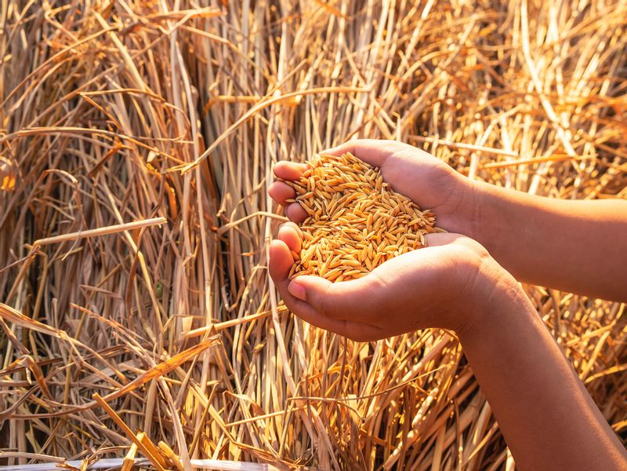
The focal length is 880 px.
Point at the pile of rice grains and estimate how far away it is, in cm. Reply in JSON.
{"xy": [353, 219], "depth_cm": 60.0}
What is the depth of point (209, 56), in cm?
74.8
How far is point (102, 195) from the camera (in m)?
0.687
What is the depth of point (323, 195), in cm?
61.4
